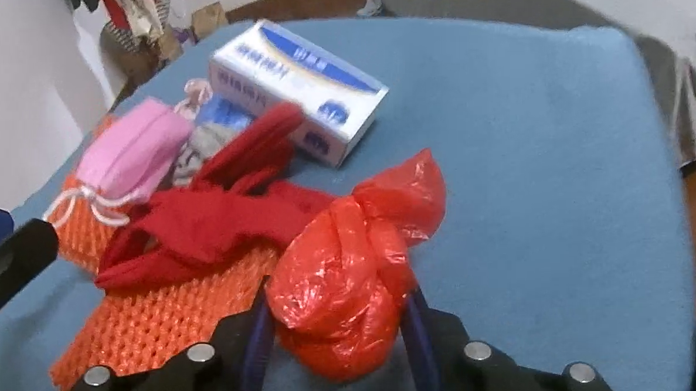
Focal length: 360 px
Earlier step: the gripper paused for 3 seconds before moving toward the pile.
Width of the knotted red plastic bag at x=343, y=291 please. In centimetres, please. Reply in plain English.
Answer:
About 3.8 cm across.
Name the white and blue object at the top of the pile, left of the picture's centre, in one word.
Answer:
Box
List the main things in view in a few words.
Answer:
Red plastic bag, white-blue box, pink pouch, red cloth, orange textured cloth, black gripper
Which is farther out, the blue worktop at x=542, y=173 or the knotted red plastic bag at x=343, y=291? Reply in plain English.
Answer:
The blue worktop is more distant.
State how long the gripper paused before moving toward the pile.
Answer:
3 seconds
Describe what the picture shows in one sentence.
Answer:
A black gripper is at a red plastic bag on a blue surface, beside a pile of red, orange and pink fabric items and a white and blue box.
